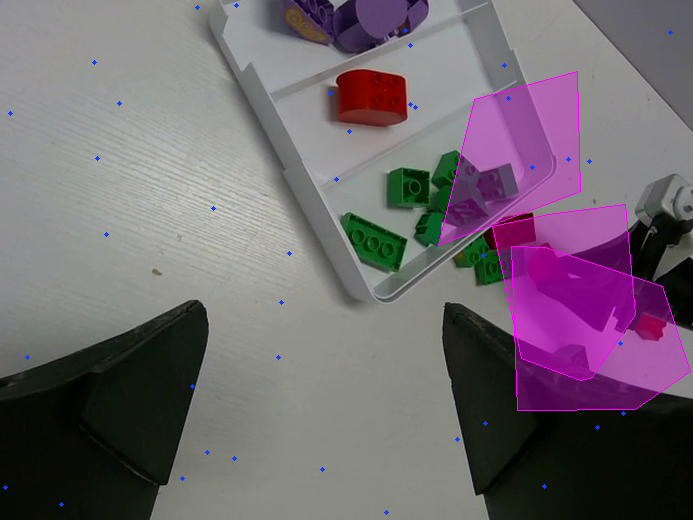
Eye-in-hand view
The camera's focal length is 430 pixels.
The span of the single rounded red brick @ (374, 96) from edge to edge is 5.8 cm.
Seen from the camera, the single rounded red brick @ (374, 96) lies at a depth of 33.8 cm.
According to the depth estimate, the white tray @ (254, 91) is 31.6 cm from the camera.
